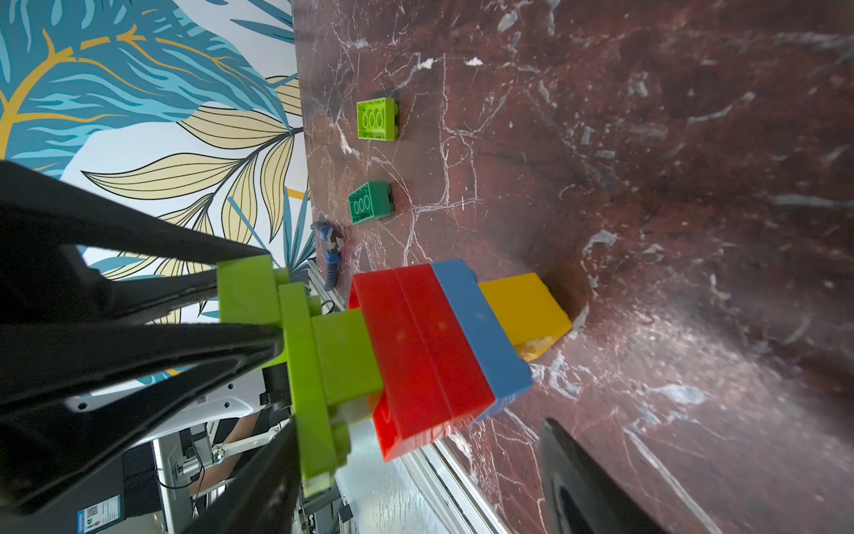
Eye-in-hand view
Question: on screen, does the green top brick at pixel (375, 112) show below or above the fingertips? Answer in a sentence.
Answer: The green top brick at pixel (375, 112) appears above the fingertips in the picture.

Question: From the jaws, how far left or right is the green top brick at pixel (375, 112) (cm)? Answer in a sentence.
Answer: Compared with the fingertips, the green top brick at pixel (375, 112) sits off to the side by 4.4 centimeters left.

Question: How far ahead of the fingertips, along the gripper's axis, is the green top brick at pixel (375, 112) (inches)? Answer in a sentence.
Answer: The approach depth from the fingertips to the green top brick at pixel (375, 112) is about 9.5 inches.

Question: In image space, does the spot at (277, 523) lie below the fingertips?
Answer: Yes.

